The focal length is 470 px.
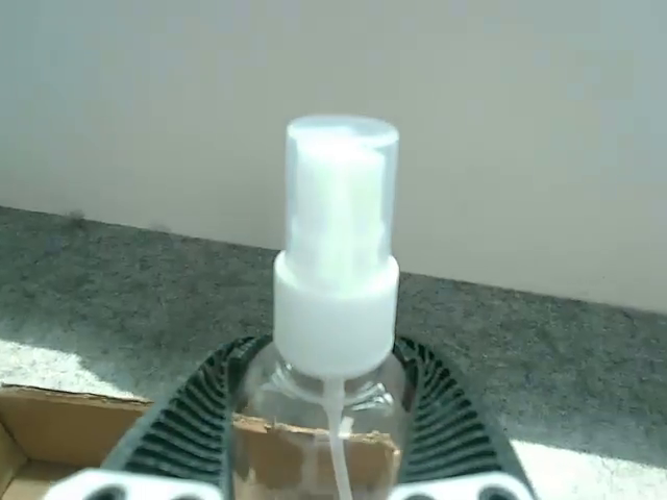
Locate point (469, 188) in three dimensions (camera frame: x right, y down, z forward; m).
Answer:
(0.071, -0.036, 0.268)

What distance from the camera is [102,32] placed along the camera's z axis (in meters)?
0.26

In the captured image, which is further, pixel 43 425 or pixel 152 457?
pixel 43 425

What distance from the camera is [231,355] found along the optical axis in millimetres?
108

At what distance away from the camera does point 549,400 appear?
22.9 centimetres

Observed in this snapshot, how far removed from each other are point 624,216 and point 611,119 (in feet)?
0.19

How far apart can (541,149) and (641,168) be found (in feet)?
0.17

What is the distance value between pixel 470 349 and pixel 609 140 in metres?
0.13

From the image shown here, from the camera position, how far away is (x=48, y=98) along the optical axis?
284mm

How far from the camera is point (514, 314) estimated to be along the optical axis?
0.28 meters

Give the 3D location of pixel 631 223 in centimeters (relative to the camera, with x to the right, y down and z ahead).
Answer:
(15.9, -1.5, 26.3)

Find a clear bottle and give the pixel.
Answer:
(331, 407)

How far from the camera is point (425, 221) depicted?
0.28 meters

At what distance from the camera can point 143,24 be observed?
9.84 inches

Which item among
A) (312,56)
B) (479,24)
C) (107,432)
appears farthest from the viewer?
(312,56)

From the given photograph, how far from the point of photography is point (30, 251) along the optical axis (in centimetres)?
29.5

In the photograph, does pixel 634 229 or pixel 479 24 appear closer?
pixel 479 24

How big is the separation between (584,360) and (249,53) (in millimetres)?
241
